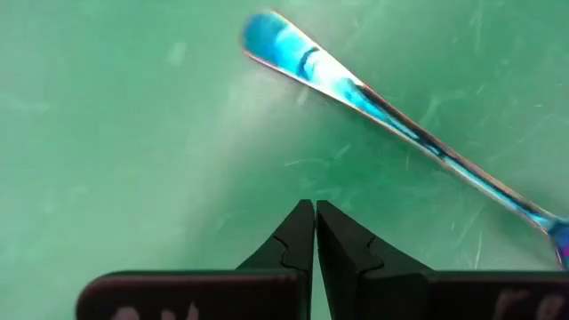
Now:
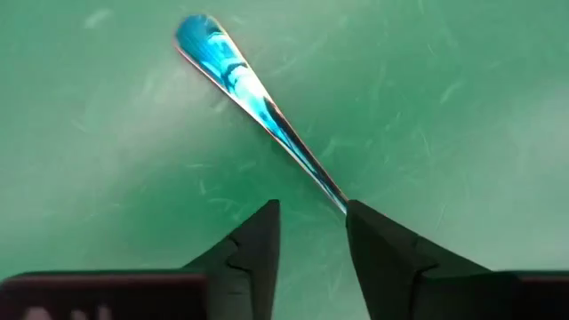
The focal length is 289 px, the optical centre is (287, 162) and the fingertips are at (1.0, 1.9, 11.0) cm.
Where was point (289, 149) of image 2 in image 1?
[384, 122]
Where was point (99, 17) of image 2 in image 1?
[181, 50]
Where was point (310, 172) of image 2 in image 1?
[414, 139]
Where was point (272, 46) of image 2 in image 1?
[338, 17]
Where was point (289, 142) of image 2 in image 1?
[381, 113]
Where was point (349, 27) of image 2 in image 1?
out of view
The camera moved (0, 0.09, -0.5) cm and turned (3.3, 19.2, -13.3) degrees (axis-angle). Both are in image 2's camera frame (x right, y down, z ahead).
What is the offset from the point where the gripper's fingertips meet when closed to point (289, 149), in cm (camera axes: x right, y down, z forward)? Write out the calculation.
Same point in image 1: (384, 122)
Lens distortion: small
With the camera's turn undone = (384, 122) rotated by (-3.3, -19.2, 13.3) degrees = (289, 152)
Parallax in y = 152 - 149 = 3 px, too small to triangulate
Depth ≈ 12.9 cm
Right of the camera = (x - centre x) · depth / focal length = (289 - 287) · 12.9 / 289 = 0.1 cm
Down from the camera = (y - centre y) · depth / focal length = (149 - 162) · 12.9 / 289 = -0.6 cm
Offset = (right, down, depth) - fingertips = (0.1, -0.6, 12.9) - (1.0, 1.9, 11.0) = (-0.9, -2.5, 1.9) cm
Between the fingers? no
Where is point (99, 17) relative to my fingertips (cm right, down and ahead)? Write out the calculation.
Same point in image 1: (181, 50)
Lens distortion: small, but the point shifts too little to triangulate reliably
Depth ≈ 11.2 cm
Right of the camera = (x - centre x) · depth / focal length = (99 - 287) · 11.2 / 289 = -7.3 cm
Down from the camera = (y - centre y) · depth / focal length = (17 - 162) · 11.2 / 289 = -5.6 cm
Offset = (right, down, depth) - fingertips = (-7.3, -5.6, 11.2) - (1.0, 1.9, 11.0) = (-8.3, -7.5, 0.2) cm
Between the fingers? no
